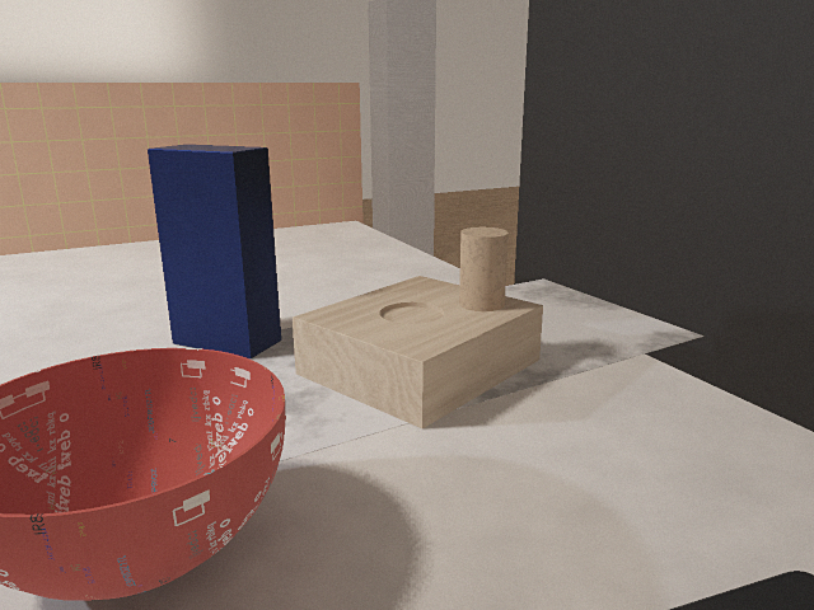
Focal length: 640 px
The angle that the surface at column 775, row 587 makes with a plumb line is 90 degrees.
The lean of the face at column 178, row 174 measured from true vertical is 0 degrees.
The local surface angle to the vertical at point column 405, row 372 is 0 degrees.
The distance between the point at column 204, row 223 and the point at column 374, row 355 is 18 centimetres.
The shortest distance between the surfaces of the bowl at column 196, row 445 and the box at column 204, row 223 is 15 centimetres.
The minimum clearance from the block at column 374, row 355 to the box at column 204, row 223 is 5 centimetres.
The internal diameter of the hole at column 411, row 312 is 5 centimetres.
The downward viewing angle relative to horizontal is 19 degrees.
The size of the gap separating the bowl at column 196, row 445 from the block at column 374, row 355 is 10 centimetres.
